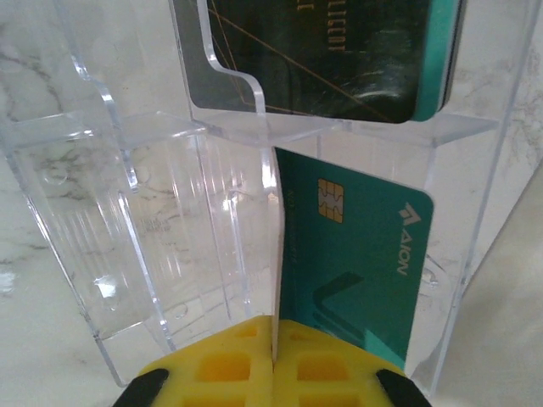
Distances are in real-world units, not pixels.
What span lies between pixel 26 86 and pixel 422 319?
0.356m

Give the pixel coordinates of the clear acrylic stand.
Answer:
[127, 213]

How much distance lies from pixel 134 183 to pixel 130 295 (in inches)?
2.11

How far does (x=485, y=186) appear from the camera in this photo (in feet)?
0.964

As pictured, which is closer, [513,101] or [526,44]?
[526,44]

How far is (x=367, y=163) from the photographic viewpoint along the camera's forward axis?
20.0 centimetres

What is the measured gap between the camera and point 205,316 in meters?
0.179

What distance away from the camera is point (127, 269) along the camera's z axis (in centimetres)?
14.5

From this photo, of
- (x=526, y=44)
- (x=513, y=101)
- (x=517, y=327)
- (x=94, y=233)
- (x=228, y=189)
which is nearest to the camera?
(x=94, y=233)

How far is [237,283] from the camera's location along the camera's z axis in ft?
0.597

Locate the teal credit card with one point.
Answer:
(356, 253)

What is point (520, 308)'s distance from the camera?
0.364m

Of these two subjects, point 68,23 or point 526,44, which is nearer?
point 68,23

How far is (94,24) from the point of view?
0.348ft

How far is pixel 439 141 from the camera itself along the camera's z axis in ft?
0.758

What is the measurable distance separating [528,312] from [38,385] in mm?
438

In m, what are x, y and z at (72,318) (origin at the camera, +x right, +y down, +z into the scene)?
(-0.084, 0.048, 0.140)

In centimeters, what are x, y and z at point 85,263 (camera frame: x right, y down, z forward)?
(-7.5, 2.3, 13.4)

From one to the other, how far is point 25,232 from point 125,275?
0.137 feet
